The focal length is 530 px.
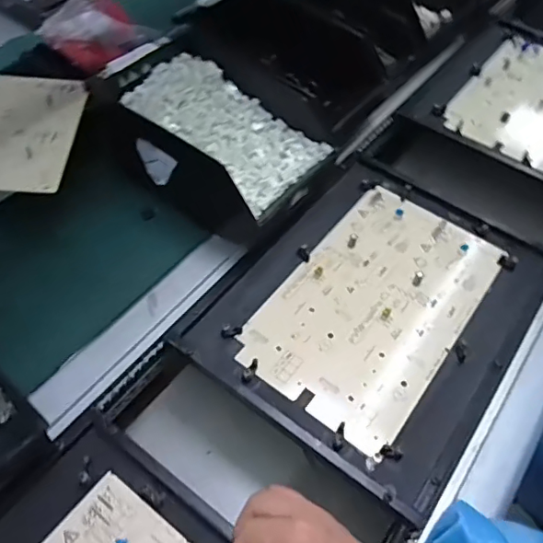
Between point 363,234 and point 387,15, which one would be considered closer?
point 363,234

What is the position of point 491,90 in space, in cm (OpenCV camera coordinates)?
(31.3, -25.8, 75.5)

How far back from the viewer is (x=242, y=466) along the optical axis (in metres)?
0.546

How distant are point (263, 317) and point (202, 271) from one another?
0.255ft

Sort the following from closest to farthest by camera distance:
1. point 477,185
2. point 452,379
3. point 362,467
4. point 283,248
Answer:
point 362,467
point 452,379
point 283,248
point 477,185

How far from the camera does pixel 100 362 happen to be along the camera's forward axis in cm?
48.5

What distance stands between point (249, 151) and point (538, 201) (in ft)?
1.237

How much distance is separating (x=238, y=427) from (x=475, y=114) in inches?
20.42

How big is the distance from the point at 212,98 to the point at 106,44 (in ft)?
0.475

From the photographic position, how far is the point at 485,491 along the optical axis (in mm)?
426

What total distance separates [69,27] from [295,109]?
0.934ft

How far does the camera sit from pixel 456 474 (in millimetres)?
439

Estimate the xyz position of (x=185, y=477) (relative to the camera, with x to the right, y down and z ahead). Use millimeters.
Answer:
(-85, 202, 520)

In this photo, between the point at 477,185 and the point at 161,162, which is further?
the point at 477,185

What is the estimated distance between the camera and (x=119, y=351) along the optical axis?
0.486 m

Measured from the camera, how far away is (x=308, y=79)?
71.3cm

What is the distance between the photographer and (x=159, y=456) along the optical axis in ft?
1.715

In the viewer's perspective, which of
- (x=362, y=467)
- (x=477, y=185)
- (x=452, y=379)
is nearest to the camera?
(x=362, y=467)

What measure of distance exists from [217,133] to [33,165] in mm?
190

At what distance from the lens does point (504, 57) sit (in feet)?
2.628

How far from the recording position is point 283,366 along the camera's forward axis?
0.496 metres

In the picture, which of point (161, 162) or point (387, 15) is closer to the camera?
point (161, 162)

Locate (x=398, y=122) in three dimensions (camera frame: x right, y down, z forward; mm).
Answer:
(170, -200, 712)
